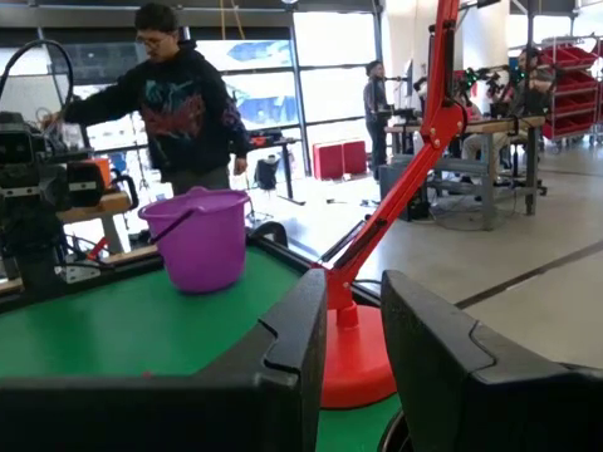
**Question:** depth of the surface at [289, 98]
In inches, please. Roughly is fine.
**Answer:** The surface at [289, 98] sits about 216 in away.

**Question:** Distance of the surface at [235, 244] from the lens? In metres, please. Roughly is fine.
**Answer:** It's 0.62 m away.

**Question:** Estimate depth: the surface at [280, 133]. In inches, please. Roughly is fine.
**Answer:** About 205 in.

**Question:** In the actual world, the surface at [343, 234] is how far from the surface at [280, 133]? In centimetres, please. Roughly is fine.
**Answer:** About 213 cm.

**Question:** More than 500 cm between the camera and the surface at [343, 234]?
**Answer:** no

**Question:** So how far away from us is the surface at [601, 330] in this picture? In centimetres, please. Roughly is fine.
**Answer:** Depth: 177 cm.

